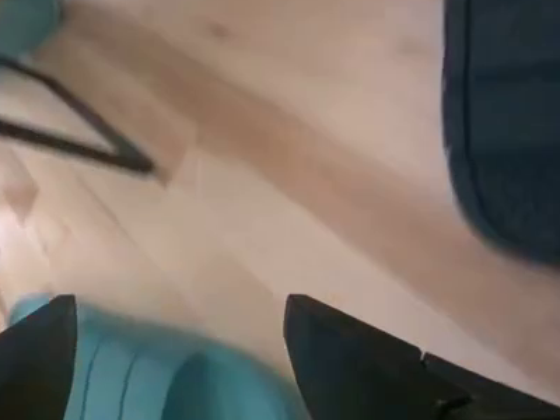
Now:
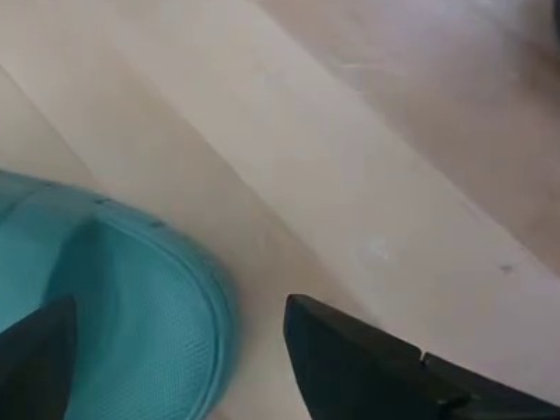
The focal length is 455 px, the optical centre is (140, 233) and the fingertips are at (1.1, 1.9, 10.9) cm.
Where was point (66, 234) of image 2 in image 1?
[178, 358]
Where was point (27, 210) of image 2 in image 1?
[158, 343]
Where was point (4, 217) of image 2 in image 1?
[142, 348]
